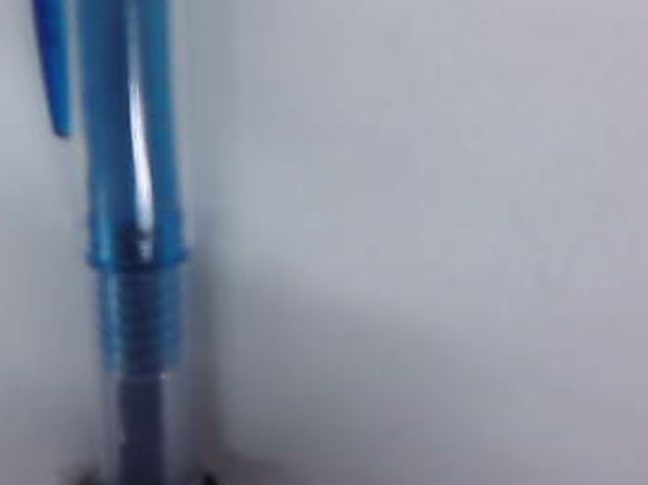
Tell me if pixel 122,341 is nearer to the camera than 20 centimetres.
Yes
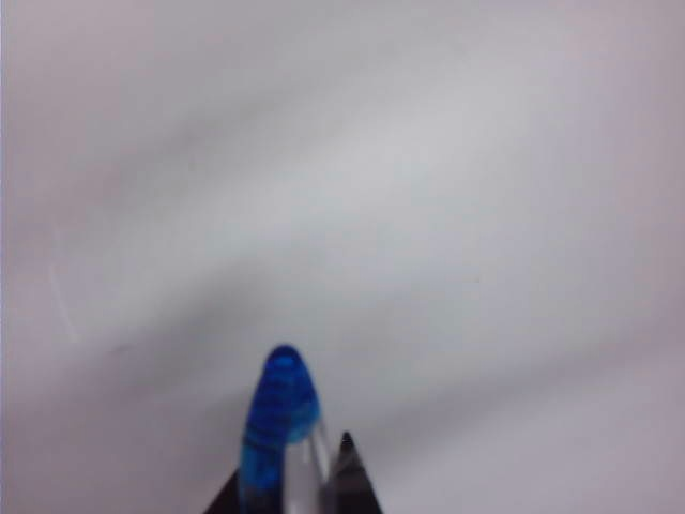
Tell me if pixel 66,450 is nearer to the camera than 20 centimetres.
Yes
